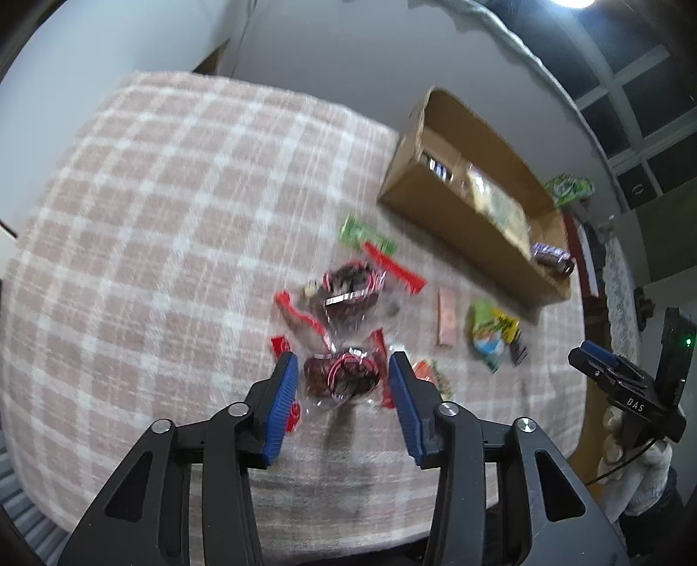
- point (x=133, y=193) camera range: 14.3 cm
- estimated depth of point (x=315, y=159): 21.1 cm
- point (x=401, y=436) depth estimate: 18.0 cm
- distance between point (x=133, y=193) and point (x=512, y=196): 44.6 cm
- Distance (point (x=471, y=190), point (x=218, y=279)): 24.0 cm
- estimated depth of point (x=512, y=196): 32.2 cm
- measured depth of point (x=471, y=190): 23.4 cm
